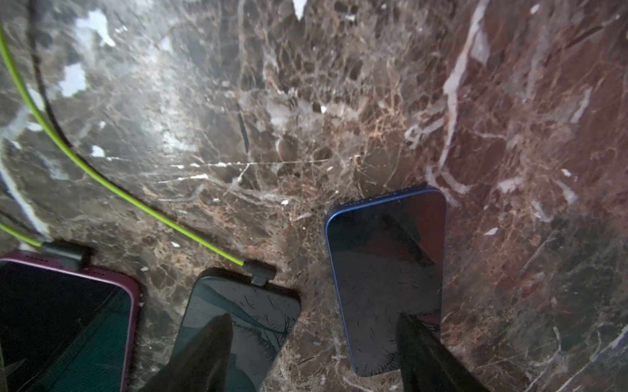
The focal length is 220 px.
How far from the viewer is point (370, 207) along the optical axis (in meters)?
0.121

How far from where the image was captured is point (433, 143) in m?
0.116

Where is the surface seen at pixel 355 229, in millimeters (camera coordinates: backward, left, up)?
(-125, -25, -15)

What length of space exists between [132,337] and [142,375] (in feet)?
0.166

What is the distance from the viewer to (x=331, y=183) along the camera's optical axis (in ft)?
0.397

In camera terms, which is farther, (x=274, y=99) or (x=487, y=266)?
(x=487, y=266)

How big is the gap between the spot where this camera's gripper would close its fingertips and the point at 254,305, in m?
0.063

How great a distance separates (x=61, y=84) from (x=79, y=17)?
0.027 meters

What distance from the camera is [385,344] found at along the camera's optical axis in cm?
17.0

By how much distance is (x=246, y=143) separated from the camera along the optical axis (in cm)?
10.9

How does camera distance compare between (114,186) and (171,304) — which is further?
(171,304)

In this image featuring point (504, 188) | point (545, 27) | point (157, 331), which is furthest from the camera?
point (157, 331)

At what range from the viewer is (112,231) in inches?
4.80

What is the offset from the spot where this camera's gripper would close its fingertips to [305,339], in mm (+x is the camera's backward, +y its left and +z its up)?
(-77, 5, -50)

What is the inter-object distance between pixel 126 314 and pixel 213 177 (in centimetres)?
10.4

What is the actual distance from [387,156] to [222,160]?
0.086m

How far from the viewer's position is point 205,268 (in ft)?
0.449

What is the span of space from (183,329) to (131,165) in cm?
10.5

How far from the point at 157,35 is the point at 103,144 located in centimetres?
5.4

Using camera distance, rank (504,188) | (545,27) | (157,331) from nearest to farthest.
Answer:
(545,27) → (504,188) → (157,331)

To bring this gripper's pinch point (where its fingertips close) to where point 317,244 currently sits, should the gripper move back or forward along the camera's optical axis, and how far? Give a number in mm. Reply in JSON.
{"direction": "forward", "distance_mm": 42}

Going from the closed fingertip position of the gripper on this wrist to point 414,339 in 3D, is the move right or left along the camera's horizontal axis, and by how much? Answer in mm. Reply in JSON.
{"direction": "right", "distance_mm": 36}

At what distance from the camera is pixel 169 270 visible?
13.5 centimetres

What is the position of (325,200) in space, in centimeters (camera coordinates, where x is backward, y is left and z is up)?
(-12.5, -0.8, 0.1)

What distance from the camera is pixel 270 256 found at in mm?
137

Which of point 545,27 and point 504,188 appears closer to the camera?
point 545,27

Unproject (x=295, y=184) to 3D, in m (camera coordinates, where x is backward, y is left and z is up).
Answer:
(-0.119, 0.008, 0.009)
